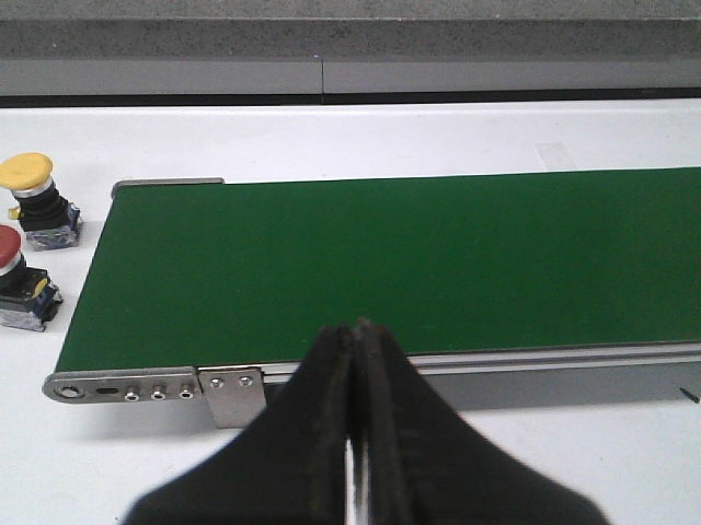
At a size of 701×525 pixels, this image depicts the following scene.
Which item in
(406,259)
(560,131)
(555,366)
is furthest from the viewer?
(560,131)

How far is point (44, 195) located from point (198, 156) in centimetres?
15.1

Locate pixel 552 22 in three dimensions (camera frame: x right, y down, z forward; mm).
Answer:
(194, -209, 522)

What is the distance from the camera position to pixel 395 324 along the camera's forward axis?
314 millimetres

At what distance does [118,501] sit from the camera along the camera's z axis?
1.015 ft

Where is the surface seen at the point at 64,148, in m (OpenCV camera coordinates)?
(-0.277, -0.087, 0.522)

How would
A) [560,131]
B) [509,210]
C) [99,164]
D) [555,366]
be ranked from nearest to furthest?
[555,366], [509,210], [99,164], [560,131]

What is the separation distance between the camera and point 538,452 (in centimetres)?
33.3

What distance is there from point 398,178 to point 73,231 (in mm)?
261

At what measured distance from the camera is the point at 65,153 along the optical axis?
51.7 cm

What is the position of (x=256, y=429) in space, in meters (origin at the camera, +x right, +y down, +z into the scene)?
(-0.012, 0.025, 0.069)

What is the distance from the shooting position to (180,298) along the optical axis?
324mm

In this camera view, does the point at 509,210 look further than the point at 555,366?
Yes

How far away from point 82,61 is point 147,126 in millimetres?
85

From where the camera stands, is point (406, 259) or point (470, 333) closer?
point (470, 333)

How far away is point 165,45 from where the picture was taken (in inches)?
20.56

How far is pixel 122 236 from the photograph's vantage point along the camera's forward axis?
35.7 centimetres

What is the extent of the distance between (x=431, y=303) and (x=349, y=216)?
8.9 centimetres

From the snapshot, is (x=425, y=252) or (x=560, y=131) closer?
(x=425, y=252)

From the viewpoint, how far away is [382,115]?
57.4 centimetres

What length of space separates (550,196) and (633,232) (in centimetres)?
5.9

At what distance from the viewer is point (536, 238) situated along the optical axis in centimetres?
36.3

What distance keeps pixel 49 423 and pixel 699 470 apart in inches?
15.77
